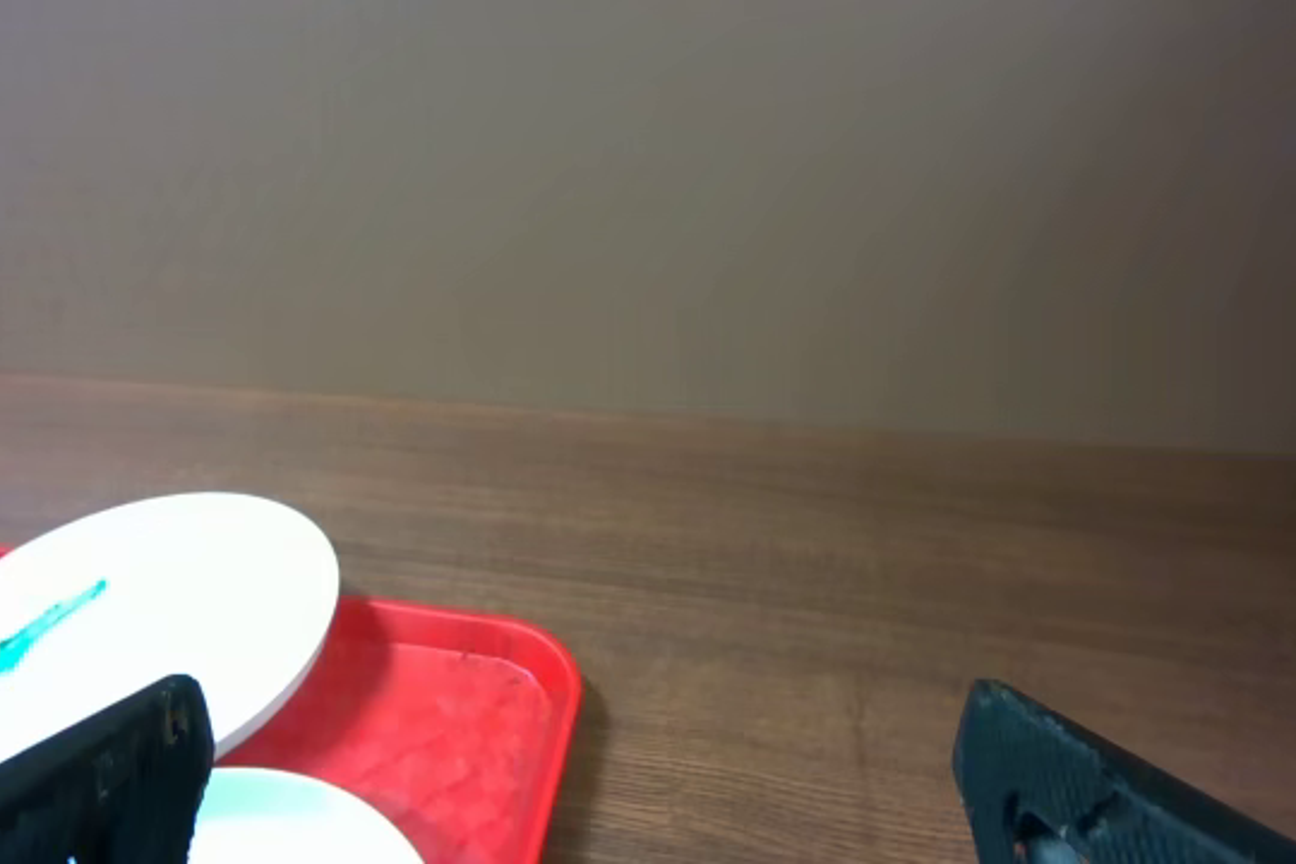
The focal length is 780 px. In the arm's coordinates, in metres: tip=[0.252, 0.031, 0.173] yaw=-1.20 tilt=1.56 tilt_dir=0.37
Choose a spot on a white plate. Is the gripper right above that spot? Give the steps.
White plate: pixel (111, 627)
Where the gripper would land: below the image
Offset right in the image ≈ -0.226 m
Offset up in the image ≈ 0.223 m
Image right, in the arm's axes = (cos(yaw), sin(yaw)) = (cos(-1.20), sin(-1.20)) = (0.362, -0.932)
Image up, in the arm's axes = (-sin(yaw), cos(yaw)) = (0.932, 0.362)
Move = offset right × image right + offset up × image up = -0.226 × (0.362, -0.932) + 0.223 × (0.932, 0.362) = (0.126, 0.291) m
New position = tip + move = (0.252, 0.031) + (0.126, 0.291) = (0.378, 0.322) m
Length of the move = √(0.126² + 0.291²) = 0.317 m
Lined up (within 0.02 m)? 0.317 ≥ 0.02, so no
